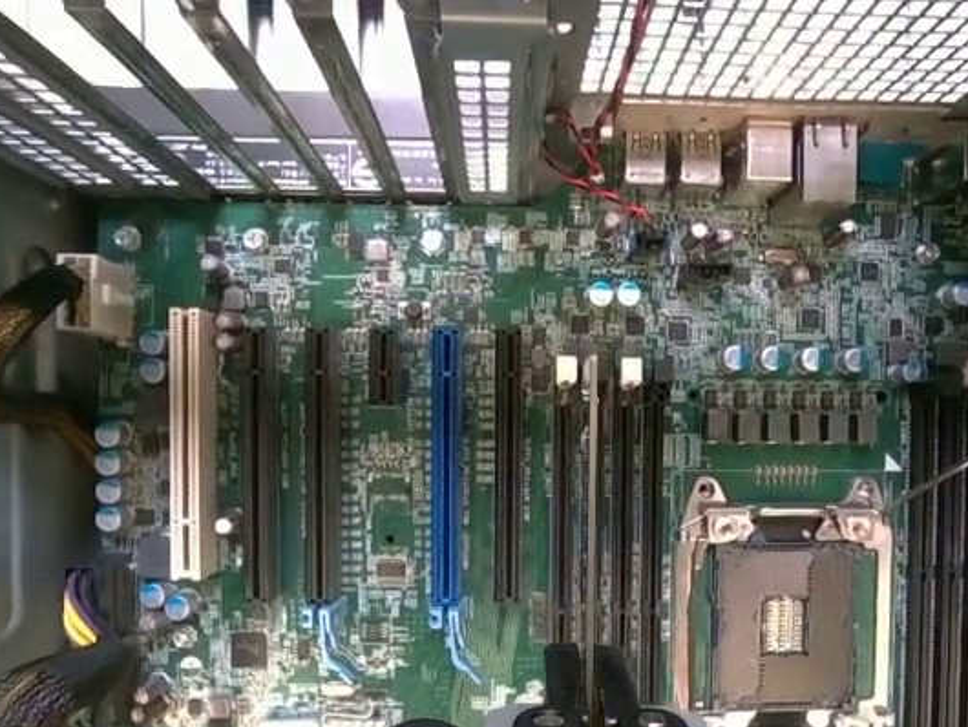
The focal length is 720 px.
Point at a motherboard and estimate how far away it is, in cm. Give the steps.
Location: (419, 446)
Edge pixels: (97, 517), (942, 449)
Size in the image = sqrt((942 - 97)^2 + (517 - 449)^2) = 848 px
Actual size: about 28.2 cm
Distance = focal length * actual size / size in the image = 720 * 28.2 / 848 = 23.9 cm
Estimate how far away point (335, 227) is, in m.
0.239
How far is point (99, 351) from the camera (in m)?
0.235
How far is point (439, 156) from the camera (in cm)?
19.9
